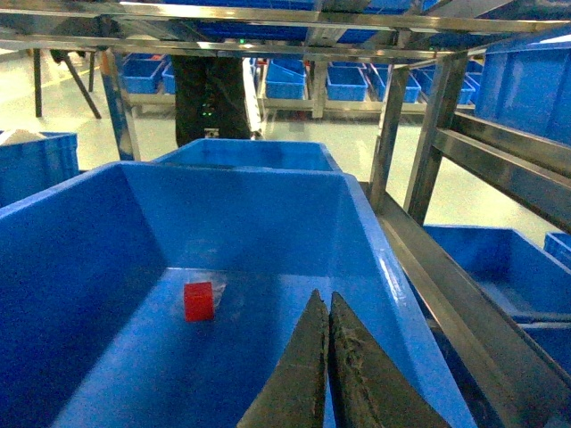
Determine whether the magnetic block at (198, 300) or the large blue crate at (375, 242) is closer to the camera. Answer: large blue crate
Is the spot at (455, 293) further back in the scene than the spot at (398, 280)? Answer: Yes
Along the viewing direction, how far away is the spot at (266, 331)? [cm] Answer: 45.3
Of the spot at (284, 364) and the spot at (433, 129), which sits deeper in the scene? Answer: spot at (433, 129)
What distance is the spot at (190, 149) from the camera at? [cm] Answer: 83.2
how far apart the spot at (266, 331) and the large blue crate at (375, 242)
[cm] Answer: 21.4
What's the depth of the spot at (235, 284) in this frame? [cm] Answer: 54.4
